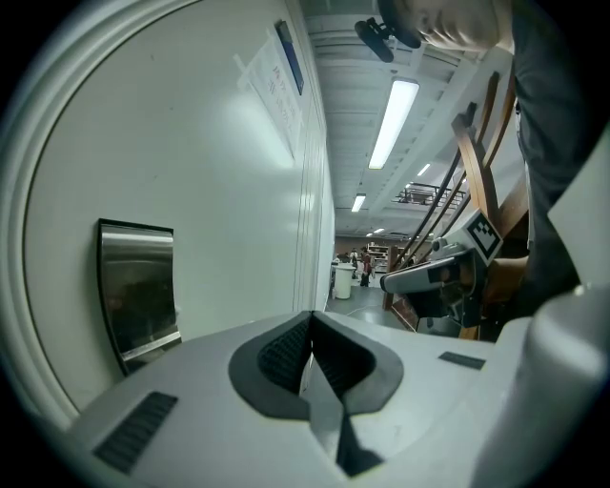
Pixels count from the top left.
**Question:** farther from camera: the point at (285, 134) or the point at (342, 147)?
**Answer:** the point at (342, 147)

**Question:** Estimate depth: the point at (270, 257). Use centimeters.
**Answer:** 34.9cm

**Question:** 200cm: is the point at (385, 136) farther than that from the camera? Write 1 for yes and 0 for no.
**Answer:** 0

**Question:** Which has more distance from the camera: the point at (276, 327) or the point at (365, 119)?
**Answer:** the point at (365, 119)

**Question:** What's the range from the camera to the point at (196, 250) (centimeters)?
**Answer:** 14.8cm

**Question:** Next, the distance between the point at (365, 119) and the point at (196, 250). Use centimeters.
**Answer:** 196.9cm

